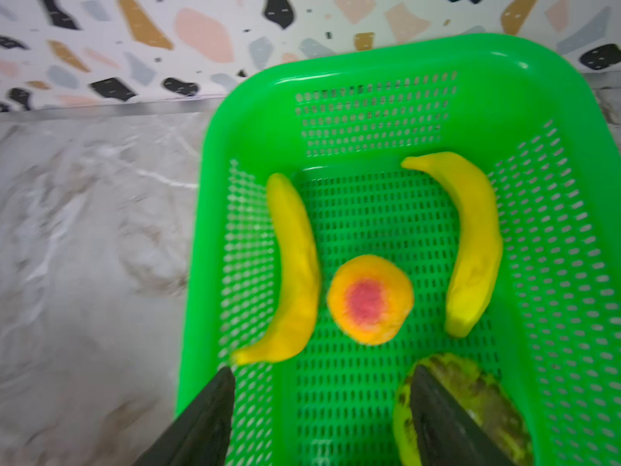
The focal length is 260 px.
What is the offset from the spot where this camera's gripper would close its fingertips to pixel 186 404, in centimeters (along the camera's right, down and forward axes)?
(-7.2, 4.0, 5.4)

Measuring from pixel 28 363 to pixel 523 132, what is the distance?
1.648ft

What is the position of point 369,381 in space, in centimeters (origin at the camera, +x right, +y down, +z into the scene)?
(5.0, 11.5, 21.6)

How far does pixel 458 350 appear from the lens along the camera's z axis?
20.9 centimetres

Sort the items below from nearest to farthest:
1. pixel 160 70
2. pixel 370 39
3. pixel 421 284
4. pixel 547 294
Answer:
pixel 547 294 < pixel 421 284 < pixel 370 39 < pixel 160 70

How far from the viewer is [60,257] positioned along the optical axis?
1.024 ft

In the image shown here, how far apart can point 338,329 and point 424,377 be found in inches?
6.02

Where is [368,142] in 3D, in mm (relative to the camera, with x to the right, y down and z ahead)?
(57, -83, 250)

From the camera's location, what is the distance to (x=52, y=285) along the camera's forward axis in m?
0.304

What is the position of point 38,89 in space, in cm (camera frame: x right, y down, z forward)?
(-37.9, -18.8, 38.0)

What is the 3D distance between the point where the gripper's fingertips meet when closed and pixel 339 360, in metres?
0.142

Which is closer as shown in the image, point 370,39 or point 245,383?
point 245,383

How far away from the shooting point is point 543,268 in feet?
0.590

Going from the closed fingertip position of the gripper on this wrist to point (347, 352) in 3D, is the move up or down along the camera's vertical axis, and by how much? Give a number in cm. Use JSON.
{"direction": "down", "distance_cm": 4.7}

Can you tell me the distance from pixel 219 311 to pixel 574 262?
229 mm

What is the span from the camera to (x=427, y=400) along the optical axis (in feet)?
0.253

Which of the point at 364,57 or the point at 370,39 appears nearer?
the point at 364,57

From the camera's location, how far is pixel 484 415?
13.9 centimetres

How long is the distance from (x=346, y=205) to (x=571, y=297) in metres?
0.179

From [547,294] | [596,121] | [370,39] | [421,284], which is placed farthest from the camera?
[370,39]

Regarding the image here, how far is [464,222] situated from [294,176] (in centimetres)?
16.7

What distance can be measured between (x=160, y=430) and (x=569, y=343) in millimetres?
329

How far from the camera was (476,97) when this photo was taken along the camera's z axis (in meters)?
0.201

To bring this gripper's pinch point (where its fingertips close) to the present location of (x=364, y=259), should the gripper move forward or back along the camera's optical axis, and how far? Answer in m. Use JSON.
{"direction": "forward", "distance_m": 0.101}

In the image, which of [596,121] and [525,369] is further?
[525,369]

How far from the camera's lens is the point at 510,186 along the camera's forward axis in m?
0.206

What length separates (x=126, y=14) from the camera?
276 mm
